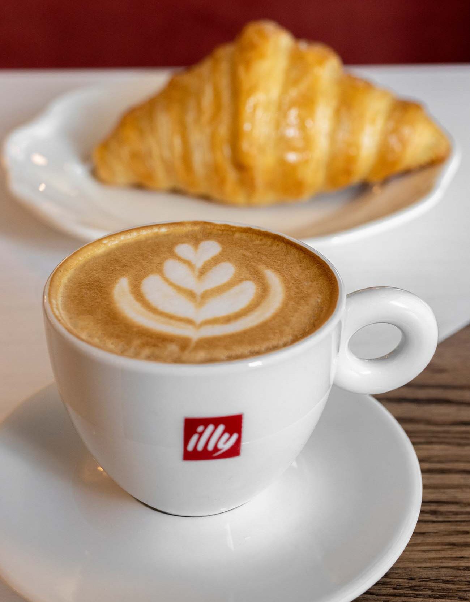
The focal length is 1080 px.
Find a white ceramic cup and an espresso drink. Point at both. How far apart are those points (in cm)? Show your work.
White ceramic cup: pixel (227, 403), depth ≈ 31.0 cm
Espresso drink: pixel (193, 291), depth ≈ 34.3 cm
Difference in the image plane ≈ 3.4 cm
Depth difference = 34.3 − 31.0 = 3.3 cm
Distance = √(difference in the image plane² + depth difference²) = √(3.4² + 3.3²) = 4.7 cm
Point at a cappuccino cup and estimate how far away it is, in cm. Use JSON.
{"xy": [212, 354], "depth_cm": 31.1}
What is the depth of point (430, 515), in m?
0.348
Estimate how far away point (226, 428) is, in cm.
31.5
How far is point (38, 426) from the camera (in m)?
0.371
